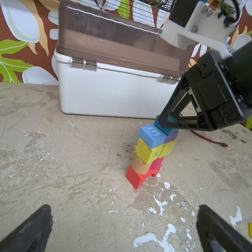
how far to the tower near (152, 155) from the fingertips about 13.4 cm
